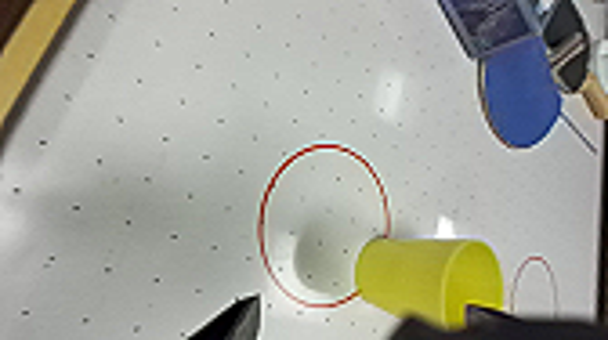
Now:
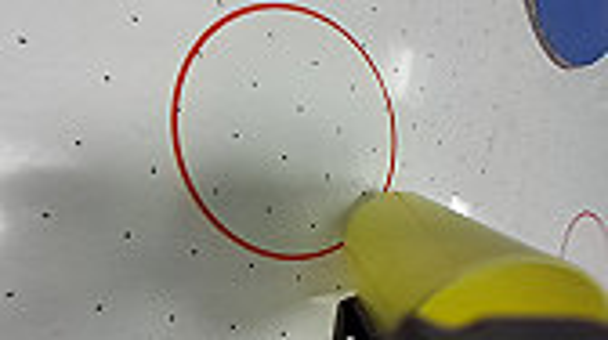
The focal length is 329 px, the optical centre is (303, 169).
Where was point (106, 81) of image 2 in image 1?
[227, 211]
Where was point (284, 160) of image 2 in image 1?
[320, 245]
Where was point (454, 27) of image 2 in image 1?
[428, 134]
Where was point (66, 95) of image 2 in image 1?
[209, 222]
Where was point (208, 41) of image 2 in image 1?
[279, 178]
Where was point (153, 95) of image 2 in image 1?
[250, 215]
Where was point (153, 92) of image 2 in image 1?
[250, 213]
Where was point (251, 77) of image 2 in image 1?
[301, 195]
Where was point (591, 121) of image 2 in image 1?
[536, 184]
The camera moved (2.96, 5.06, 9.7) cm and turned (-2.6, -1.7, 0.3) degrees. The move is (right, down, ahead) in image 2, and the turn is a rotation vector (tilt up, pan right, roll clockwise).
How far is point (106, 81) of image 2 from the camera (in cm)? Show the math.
In image 1: (227, 211)
Lens distortion: small
Corrected for the turn = (227, 211) rotated by (2.6, 1.7, -0.3) degrees = (238, 196)
Shift in x = 238 − 106 = 132 px
Pixels from centre = 238 − 303 = -65 px
Depth = (focal length × move right − pixels from centre × move ahead) / shift = (329 × 2.96 − (-65) × 9.7) / 132 = (973.84 − (-630.5)) / 132 = 1604.34 / 132 = 12.2 cm
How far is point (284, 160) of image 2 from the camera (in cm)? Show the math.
In image 1: (320, 245)
Lens distortion: small
Corrected for the turn = (320, 245) rotated by (2.6, 1.7, -0.3) degrees = (330, 229)
Shift in y = 229 − 160 = 69 px
Pixels from centre = 229 − 169 = 60 px
Depth = (focal length × move down − pixels from centre × move ahead) / shift = (329 × 5.06 − 60 × 9.7) / 69 = (1664.74 − 582) / 69 = 1082.74 / 69 = 15.7 cm
